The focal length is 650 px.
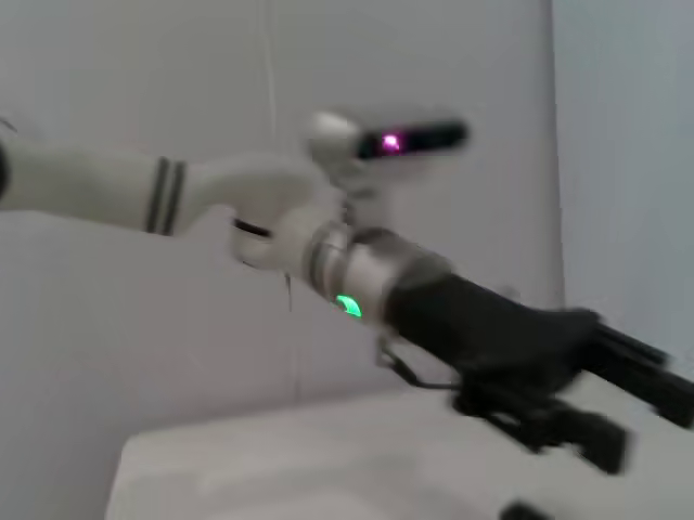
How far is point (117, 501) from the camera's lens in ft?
2.066

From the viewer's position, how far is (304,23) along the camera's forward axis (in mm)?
795

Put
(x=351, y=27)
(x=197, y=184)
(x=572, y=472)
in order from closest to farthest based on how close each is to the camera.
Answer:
(x=197, y=184) < (x=572, y=472) < (x=351, y=27)

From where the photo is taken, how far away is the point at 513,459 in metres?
0.675

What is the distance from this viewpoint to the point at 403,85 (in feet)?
2.754

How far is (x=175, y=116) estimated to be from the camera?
0.762m

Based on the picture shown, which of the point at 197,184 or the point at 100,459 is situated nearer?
the point at 197,184

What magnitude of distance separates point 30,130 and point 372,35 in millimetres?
411

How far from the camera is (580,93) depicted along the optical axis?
0.865 metres

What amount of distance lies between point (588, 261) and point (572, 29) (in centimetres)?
30.6

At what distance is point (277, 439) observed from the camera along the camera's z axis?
0.761 meters

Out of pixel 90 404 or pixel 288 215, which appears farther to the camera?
pixel 90 404

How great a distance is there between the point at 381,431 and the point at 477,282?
0.256 meters

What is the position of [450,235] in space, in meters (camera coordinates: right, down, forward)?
(0.129, -0.035, 0.881)

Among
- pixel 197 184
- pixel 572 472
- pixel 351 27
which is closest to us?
pixel 197 184

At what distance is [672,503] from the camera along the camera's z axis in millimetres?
588

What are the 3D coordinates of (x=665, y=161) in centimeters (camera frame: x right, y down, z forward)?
(35.6, -11.4, 75.9)

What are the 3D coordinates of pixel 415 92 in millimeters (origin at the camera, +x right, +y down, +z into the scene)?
(79, -217, 846)

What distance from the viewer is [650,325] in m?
0.803

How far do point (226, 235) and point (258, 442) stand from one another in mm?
245

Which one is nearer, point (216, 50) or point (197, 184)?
point (197, 184)

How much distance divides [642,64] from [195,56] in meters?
0.520

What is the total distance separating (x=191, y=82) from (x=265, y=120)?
9.3 cm
